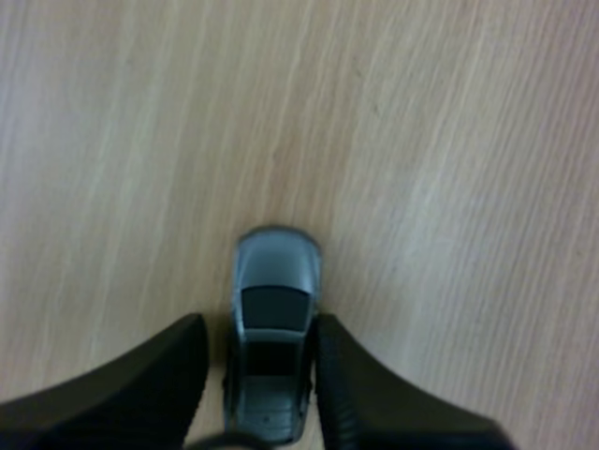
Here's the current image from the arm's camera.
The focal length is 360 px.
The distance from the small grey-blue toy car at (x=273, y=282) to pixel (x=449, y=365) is 7 centimetres.
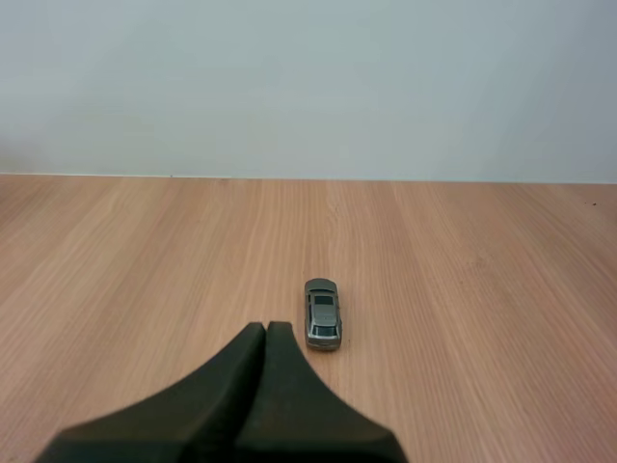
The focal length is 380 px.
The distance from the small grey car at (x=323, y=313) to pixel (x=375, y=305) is 6 centimetres.
